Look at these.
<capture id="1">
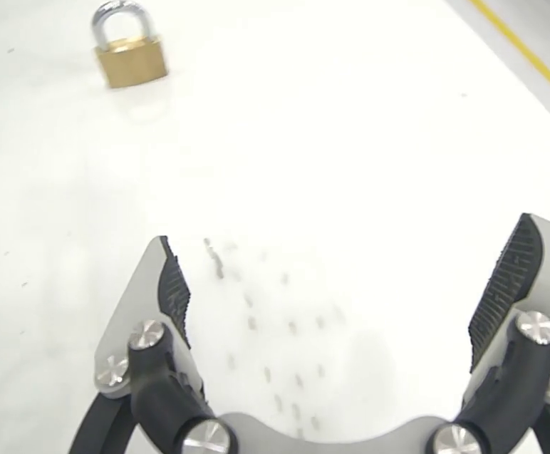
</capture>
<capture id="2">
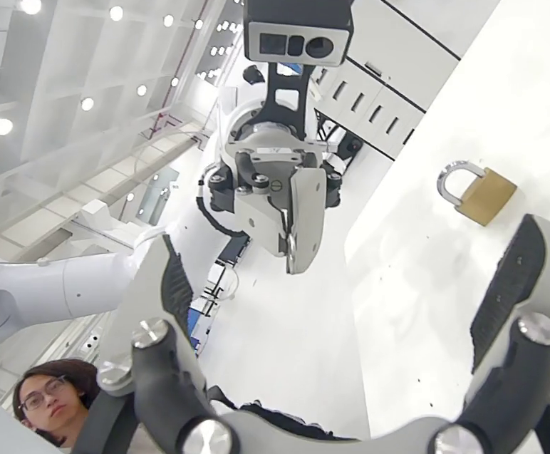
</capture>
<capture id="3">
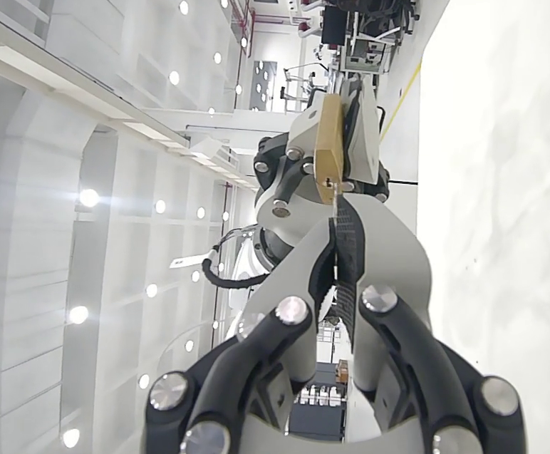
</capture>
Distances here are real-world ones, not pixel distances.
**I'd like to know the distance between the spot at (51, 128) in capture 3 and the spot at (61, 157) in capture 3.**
28.5 centimetres

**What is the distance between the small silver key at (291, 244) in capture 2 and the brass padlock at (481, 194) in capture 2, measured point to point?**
18.5 centimetres

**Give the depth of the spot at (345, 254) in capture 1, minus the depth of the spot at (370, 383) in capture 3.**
13.7 centimetres

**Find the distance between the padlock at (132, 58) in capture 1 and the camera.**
25.0 centimetres

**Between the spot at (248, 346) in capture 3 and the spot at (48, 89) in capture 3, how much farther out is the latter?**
307.1 centimetres

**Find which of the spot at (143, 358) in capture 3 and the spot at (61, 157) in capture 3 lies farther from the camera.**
The spot at (143, 358) in capture 3

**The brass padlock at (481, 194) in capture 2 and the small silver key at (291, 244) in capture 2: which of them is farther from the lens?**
The brass padlock

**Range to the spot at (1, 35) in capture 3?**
247.6 centimetres

